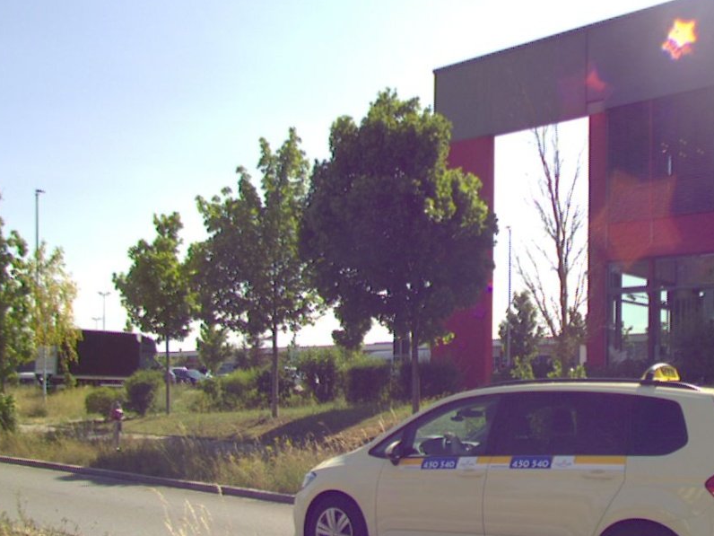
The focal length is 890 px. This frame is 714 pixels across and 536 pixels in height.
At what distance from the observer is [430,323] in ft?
72.7

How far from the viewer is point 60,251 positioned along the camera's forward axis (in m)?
36.9

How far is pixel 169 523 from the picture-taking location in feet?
34.1

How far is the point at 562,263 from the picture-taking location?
38.6 feet

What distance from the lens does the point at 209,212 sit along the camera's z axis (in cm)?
2673

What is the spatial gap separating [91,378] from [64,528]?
38970 millimetres

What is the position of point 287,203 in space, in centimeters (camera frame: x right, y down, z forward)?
(-195, -178, 2640)

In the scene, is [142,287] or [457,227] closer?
[457,227]

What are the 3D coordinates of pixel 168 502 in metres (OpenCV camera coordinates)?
(-2.63, 3.19, 12.53)

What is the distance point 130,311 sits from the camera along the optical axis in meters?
29.2

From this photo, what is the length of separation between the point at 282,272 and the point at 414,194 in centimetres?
707

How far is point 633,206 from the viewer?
2592 cm

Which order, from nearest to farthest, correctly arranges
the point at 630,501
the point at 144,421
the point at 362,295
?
the point at 630,501 < the point at 362,295 < the point at 144,421

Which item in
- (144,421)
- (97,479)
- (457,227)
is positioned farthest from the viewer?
(144,421)

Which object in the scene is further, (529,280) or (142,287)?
(142,287)

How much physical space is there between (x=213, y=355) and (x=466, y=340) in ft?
121

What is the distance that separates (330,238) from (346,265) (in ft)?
2.83

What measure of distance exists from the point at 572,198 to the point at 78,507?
7499mm

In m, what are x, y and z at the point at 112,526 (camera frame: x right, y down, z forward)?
(-2.77, 2.85, 10.20)

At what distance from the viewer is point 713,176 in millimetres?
24355

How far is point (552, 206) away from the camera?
11697 mm

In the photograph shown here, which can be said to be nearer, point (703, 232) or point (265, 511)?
point (265, 511)

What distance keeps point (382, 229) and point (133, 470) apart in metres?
7.70
